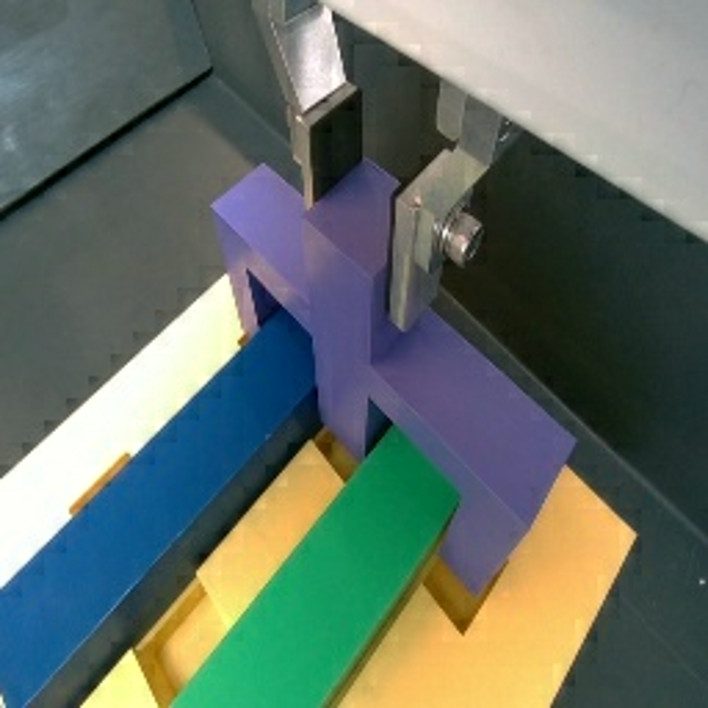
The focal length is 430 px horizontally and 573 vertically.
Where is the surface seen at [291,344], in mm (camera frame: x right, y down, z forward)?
(-26, -3, 207)

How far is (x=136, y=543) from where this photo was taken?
6.75 inches

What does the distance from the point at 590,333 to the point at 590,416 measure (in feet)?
0.142

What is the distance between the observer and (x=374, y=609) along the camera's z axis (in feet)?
0.499

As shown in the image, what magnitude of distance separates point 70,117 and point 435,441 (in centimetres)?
40.7

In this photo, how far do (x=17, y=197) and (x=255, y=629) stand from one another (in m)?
0.377

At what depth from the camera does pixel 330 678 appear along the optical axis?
0.473 ft

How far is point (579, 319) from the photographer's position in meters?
0.249

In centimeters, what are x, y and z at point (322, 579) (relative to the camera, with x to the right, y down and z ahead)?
(-0.9, 6.2, 15.7)

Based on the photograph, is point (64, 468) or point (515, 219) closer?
point (64, 468)

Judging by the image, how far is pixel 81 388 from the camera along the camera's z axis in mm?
295

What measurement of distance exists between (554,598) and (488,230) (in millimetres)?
162

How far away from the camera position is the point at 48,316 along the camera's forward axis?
0.321 metres

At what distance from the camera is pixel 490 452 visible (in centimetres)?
14.1

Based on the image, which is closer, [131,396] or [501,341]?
[131,396]

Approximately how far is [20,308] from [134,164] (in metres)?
0.133

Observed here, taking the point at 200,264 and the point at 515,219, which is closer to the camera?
the point at 515,219

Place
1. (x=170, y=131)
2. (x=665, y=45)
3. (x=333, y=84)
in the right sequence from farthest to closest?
1. (x=170, y=131)
2. (x=333, y=84)
3. (x=665, y=45)

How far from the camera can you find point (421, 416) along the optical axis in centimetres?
14.6

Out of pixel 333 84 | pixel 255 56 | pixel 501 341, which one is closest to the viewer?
pixel 333 84

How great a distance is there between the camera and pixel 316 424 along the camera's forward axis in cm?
21.6

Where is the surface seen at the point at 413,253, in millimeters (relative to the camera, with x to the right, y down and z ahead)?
(18, -21, 118)

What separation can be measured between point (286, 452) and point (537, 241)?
0.554ft
